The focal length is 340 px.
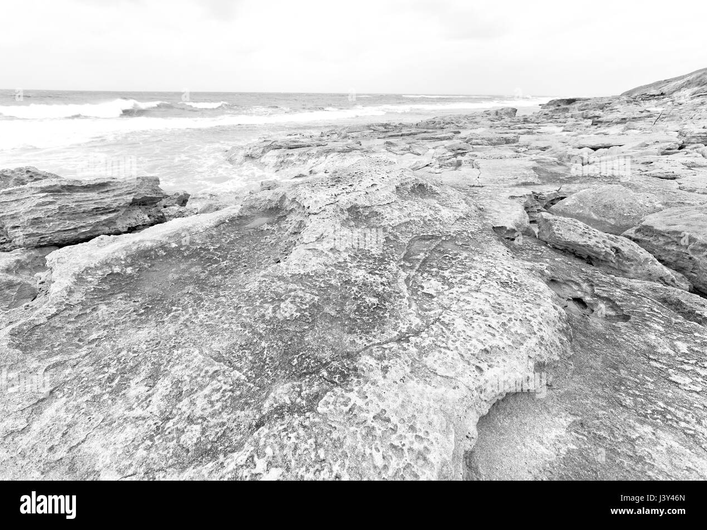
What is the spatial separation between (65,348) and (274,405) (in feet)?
5.61

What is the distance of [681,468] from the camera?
182 cm

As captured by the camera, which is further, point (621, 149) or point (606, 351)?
point (621, 149)

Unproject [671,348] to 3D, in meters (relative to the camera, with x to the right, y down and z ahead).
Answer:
(2.32, 0.61, 2.49)

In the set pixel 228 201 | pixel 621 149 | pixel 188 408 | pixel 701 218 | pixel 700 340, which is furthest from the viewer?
pixel 621 149

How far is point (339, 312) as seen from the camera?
2.76 meters

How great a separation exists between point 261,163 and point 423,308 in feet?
43.5

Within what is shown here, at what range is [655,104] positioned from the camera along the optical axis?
29.2 metres

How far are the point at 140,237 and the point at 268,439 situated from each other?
117 inches

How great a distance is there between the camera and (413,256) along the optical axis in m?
3.46

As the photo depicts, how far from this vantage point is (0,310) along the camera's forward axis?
329 centimetres

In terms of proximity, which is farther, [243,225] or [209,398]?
[243,225]

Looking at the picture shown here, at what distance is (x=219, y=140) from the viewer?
20.1 meters

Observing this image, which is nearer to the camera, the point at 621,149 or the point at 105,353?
the point at 105,353

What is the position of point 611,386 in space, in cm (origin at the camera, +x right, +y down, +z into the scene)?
(173, 81, 229)

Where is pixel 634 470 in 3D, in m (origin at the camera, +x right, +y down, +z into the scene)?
(1.53, 1.12, 1.86)

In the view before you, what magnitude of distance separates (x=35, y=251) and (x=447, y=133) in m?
17.7

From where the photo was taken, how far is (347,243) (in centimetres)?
349

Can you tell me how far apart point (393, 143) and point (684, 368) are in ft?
49.8

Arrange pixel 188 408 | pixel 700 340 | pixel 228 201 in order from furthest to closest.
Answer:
pixel 228 201
pixel 700 340
pixel 188 408

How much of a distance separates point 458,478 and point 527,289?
1713 mm

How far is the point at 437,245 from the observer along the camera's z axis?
3.61 metres

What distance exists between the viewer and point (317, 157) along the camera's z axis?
13448 millimetres
